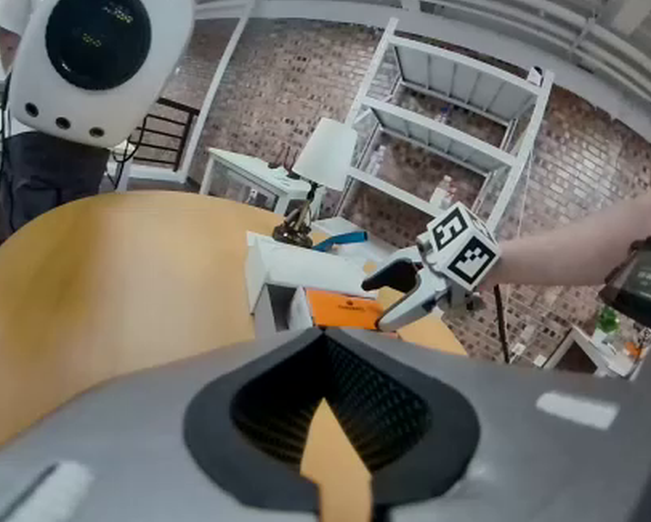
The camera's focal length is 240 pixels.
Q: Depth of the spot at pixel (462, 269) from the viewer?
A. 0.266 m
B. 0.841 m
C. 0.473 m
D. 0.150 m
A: A.
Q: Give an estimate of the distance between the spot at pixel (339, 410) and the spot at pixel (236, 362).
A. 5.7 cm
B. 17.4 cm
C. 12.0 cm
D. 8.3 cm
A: A.
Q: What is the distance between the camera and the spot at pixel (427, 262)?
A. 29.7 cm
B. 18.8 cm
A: A.
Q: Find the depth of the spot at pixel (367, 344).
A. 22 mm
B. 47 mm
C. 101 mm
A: C.
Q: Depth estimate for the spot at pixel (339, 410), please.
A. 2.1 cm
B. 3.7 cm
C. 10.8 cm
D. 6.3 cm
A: C.
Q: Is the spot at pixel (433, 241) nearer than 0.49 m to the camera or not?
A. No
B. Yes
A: B.
